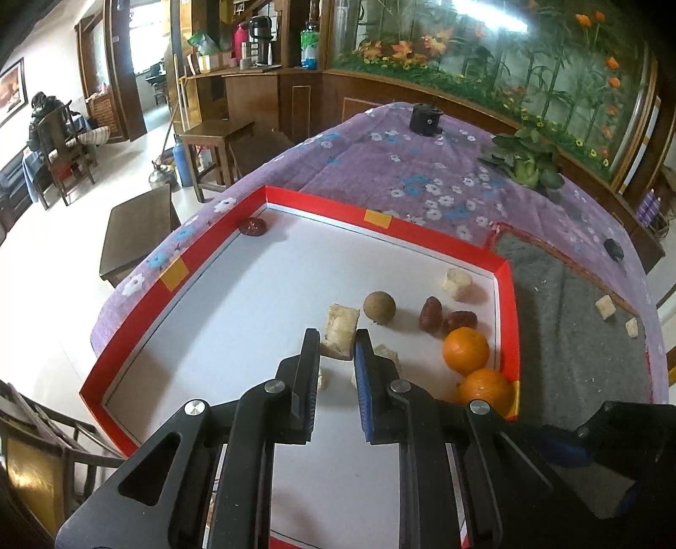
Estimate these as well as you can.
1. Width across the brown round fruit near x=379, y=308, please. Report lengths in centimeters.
2.3
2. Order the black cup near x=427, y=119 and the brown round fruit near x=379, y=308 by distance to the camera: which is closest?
brown round fruit
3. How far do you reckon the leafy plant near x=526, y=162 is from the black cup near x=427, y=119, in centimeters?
21.3
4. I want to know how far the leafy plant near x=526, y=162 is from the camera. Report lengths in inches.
13.5
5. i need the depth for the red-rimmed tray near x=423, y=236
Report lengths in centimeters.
22.7
